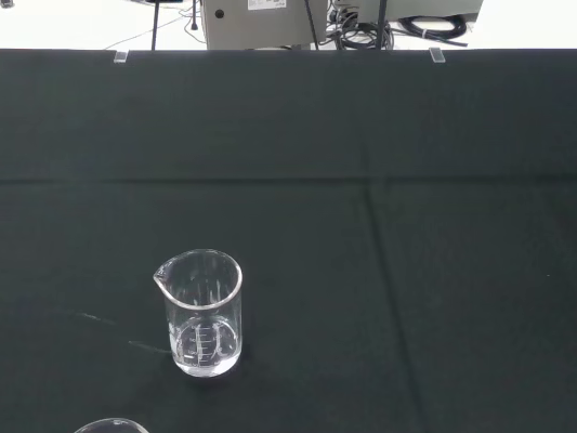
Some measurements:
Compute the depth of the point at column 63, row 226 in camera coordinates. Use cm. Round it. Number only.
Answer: 73
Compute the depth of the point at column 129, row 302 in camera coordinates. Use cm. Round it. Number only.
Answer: 65
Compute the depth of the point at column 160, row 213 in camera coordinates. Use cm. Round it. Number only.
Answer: 75
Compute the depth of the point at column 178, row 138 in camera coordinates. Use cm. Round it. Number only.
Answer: 87
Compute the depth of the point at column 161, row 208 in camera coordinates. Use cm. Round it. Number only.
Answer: 76
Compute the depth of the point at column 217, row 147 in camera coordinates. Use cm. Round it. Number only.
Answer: 85
